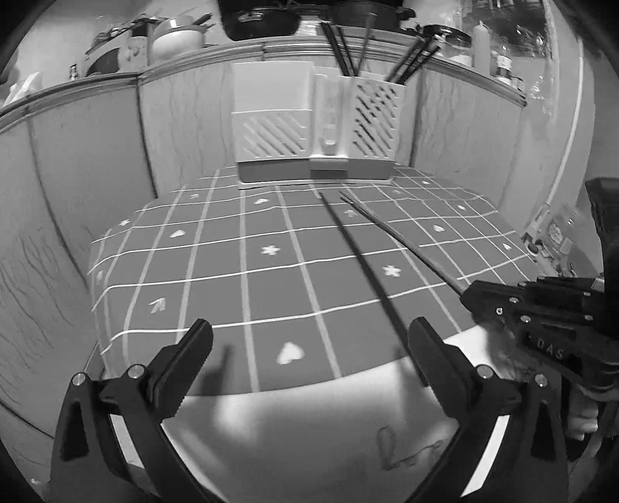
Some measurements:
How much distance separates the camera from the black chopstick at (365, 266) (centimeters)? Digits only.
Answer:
19.7
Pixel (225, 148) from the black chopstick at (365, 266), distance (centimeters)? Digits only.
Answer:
65.7
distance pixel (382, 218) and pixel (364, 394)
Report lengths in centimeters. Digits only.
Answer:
19.7
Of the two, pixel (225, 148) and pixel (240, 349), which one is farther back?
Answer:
pixel (225, 148)
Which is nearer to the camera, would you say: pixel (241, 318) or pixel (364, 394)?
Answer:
pixel (364, 394)
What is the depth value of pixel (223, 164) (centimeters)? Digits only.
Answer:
69.4
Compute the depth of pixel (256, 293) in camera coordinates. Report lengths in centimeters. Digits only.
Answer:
17.3
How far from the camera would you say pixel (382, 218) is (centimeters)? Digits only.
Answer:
26.1
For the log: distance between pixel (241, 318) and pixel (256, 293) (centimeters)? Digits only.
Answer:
2.5
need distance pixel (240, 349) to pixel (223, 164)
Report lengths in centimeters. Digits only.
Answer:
70.2
